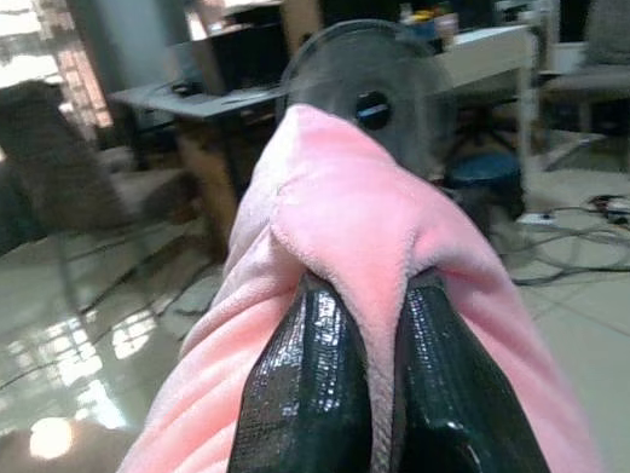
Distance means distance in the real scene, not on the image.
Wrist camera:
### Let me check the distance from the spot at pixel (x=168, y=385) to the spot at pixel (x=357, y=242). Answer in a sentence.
distance from the spot at pixel (x=168, y=385) to the spot at pixel (x=357, y=242) is roughly 6.6 centimetres

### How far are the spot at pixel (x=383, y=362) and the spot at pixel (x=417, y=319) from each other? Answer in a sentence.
Going straight from the spot at pixel (x=383, y=362) to the spot at pixel (x=417, y=319) covers 0.7 centimetres.

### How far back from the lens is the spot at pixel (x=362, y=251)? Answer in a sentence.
The camera sees the spot at pixel (x=362, y=251) at a depth of 7.8 centimetres.

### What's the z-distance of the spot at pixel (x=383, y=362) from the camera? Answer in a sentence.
As far as I can tell, the spot at pixel (x=383, y=362) is 6.7 centimetres from the camera.

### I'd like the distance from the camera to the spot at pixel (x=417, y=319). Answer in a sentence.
From the lens, the spot at pixel (x=417, y=319) is about 6.8 centimetres away.

